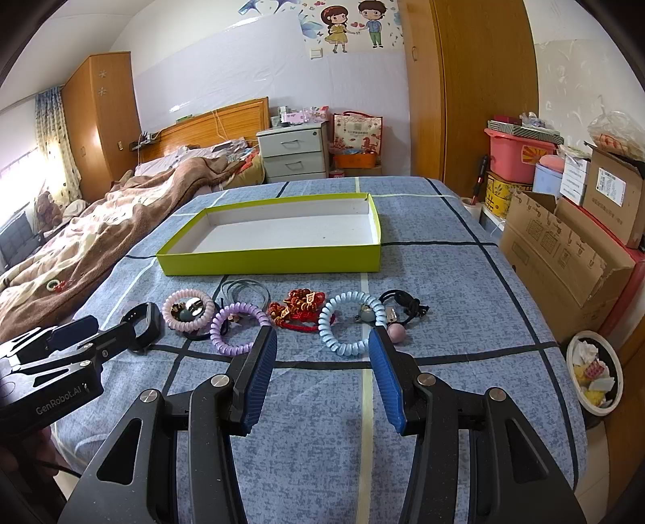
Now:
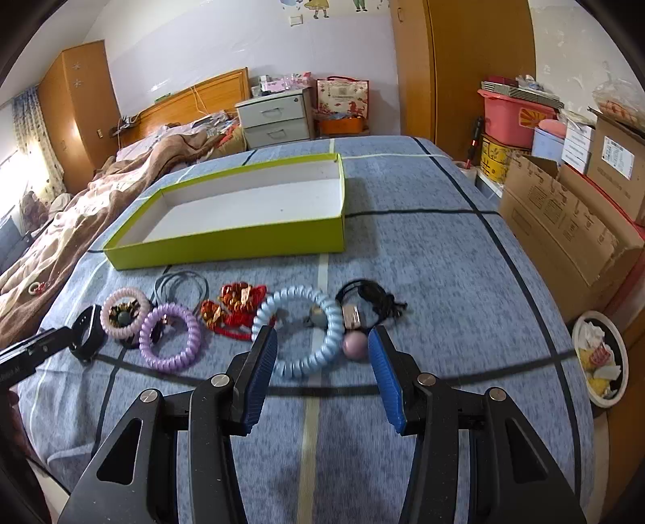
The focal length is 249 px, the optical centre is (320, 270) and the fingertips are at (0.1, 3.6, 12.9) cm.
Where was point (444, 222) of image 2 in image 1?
[453, 251]
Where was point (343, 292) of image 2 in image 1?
[382, 299]
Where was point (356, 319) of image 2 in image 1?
[394, 316]
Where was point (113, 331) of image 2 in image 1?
[177, 325]
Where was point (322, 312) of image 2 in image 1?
[371, 310]
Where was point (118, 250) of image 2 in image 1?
[170, 258]
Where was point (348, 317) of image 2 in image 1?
[388, 315]
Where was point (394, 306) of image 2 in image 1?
[419, 308]
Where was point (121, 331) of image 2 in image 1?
[187, 325]
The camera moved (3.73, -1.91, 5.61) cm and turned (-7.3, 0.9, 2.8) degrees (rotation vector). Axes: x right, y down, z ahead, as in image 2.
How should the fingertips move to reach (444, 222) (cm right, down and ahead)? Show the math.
In image 1: (453, 251)
Lens distortion: too large to triangulate
Estimated depth ~ 20.5 cm
Right of the camera ~ 11.4 cm
Down from the camera ~ -4.4 cm
From the fingertips = (right, down, depth) - fingertips = (11.4, -4.4, 20.5) - (0.1, 3.6, 12.9) = (11.3, -8.0, 7.6) cm
Between the fingers? no
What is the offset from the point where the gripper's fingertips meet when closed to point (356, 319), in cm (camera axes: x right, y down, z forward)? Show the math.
In image 1: (394, 316)
Lens distortion: small
Without the rotation = (394, 316) rotated by (7.3, -0.9, -2.8) degrees = (390, 280)
Disparity in y = 280 - 319 = -39 px
Pixels from centre = 280 - 270 = 10 px
Depth = (focal length * move down - pixels from centre * move ahead) / disparity = (249 * (-1.91) - 10 * 5.61) / (-39) = (-475.59 - 56.1) / (-39) = -531.69 / (-39) = 13.6 cm
Right of the camera = (x - centre x) * depth / focal length = (356 - 320) * 13.6 / 249 = 2.0 cm
Down from the camera = (y - centre y) * depth / focal length = (319 - 270) * 13.6 / 249 = 2.7 cm
From the fingertips = (right, down, depth) - fingertips = (2.0, 2.7, 13.6) - (0.1, 3.6, 12.9) = (1.9, -0.9, 0.7) cm
Between the fingers? maybe
